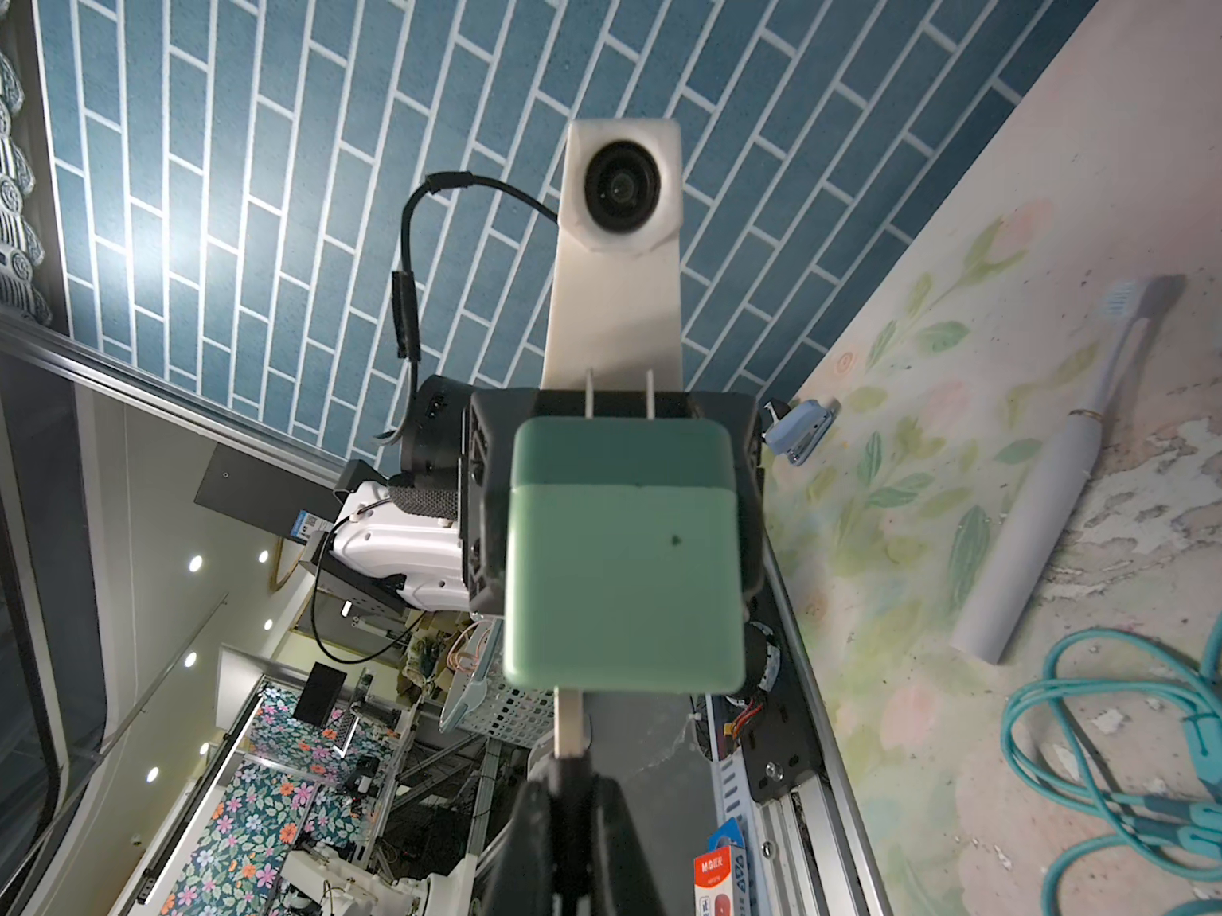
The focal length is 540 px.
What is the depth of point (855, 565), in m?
0.421
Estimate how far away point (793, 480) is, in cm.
54.3
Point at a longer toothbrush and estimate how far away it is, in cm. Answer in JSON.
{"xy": [1064, 465], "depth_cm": 29.9}
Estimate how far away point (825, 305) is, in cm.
58.6
